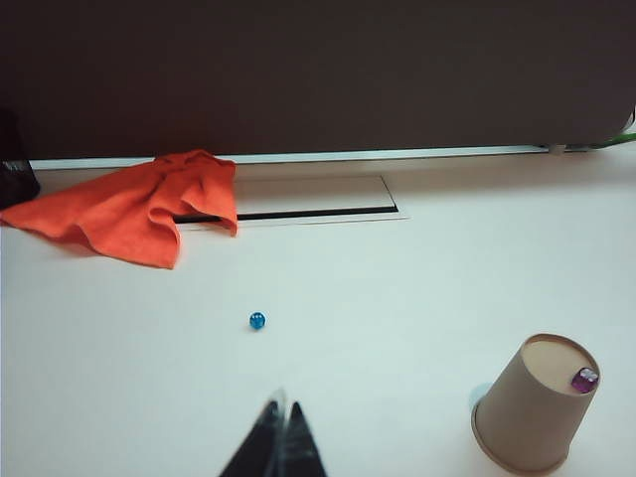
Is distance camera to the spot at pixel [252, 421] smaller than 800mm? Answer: yes
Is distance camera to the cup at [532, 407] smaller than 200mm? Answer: no
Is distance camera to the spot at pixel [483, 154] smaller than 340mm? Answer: no
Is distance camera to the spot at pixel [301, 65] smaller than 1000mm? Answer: yes
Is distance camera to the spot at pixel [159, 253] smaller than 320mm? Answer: no
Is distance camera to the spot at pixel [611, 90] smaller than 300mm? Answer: no
